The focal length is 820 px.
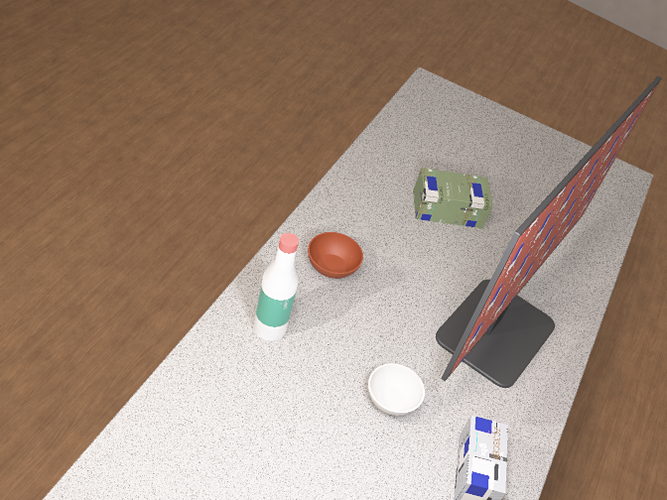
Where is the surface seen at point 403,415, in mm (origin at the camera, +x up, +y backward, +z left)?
(-283, -1410, -120)

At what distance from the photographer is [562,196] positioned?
47.25 inches

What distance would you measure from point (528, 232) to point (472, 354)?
1.494 ft

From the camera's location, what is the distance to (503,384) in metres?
1.484

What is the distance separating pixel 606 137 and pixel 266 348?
668mm

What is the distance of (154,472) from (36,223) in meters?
1.469

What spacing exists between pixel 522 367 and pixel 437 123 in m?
0.719

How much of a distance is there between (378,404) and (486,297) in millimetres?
318

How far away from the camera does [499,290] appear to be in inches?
47.86

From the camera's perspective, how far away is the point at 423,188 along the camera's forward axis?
1718mm

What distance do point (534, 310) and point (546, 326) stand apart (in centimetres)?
4.3

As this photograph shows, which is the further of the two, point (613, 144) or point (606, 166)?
point (606, 166)

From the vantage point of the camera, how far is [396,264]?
64.99 inches

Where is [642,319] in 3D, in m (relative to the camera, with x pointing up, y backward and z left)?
(-0.234, -2.731, -1.032)

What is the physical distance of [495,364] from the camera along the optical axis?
4.958 feet

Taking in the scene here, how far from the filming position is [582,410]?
2427 mm

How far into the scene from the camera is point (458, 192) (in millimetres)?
1728

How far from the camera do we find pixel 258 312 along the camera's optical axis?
1432 millimetres

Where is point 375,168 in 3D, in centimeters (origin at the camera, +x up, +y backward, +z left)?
(18.3, -184.1, -9.5)
